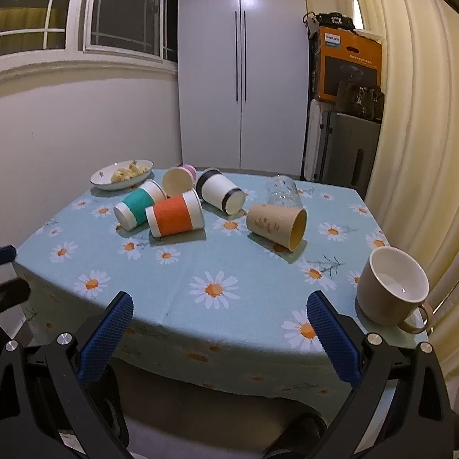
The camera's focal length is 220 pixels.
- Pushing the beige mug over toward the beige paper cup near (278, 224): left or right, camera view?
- Left.
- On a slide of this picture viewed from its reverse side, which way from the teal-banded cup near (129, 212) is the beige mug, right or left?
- Left.
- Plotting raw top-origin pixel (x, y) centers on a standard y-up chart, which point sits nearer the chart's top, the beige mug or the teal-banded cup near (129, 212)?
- The beige mug.
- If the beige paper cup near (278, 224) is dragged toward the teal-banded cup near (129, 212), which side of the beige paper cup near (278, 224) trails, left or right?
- Right.
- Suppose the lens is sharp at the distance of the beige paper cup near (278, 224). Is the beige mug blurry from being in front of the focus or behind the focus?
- In front of the focus.
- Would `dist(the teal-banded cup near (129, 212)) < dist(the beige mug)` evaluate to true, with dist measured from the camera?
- No.
